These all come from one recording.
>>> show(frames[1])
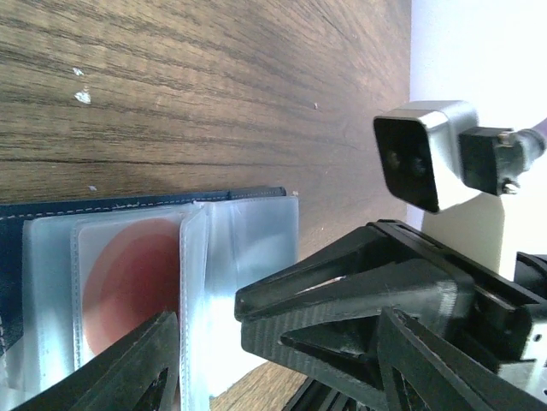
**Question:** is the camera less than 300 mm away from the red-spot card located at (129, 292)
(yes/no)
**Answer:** Yes

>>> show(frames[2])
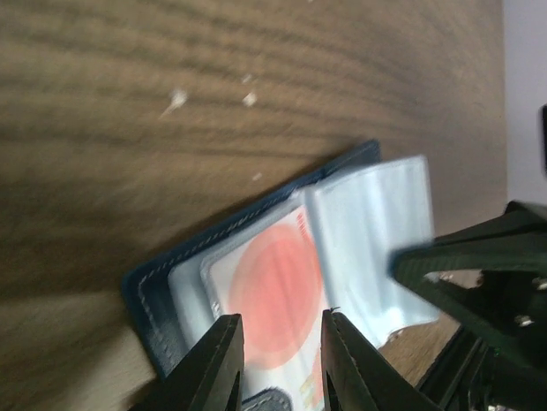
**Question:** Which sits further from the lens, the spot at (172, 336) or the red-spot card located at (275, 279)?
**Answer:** The red-spot card located at (275, 279)

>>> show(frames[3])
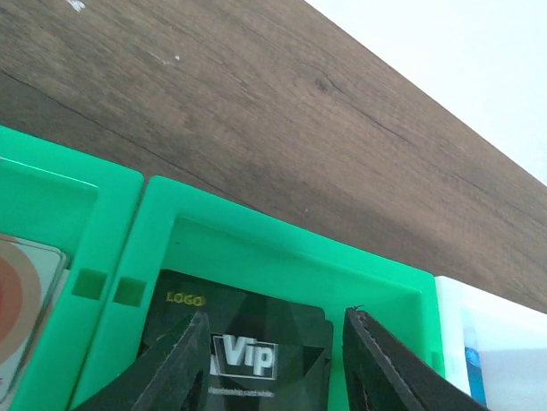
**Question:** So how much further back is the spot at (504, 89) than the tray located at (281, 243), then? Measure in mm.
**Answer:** Around 227 mm

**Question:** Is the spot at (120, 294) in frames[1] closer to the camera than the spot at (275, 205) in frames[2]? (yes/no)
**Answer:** Yes

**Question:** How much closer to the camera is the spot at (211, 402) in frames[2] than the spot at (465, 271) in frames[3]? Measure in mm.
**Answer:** 224 mm

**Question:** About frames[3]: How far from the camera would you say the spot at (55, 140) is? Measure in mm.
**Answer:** Around 173 mm

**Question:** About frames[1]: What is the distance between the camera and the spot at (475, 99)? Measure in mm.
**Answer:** Around 626 mm

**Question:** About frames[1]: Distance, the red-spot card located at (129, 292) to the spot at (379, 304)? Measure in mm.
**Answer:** Around 89 mm

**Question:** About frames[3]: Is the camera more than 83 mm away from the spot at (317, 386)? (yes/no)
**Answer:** Yes

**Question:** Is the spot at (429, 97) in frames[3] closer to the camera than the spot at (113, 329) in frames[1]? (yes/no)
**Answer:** No

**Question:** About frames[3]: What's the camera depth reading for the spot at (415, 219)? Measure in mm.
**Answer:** Around 281 mm

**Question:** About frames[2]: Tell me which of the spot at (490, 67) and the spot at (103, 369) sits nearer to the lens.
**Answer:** The spot at (103, 369)

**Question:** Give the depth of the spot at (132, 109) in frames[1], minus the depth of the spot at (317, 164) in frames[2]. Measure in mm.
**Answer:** -42 mm

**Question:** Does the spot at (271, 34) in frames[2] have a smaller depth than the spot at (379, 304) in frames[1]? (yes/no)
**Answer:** No

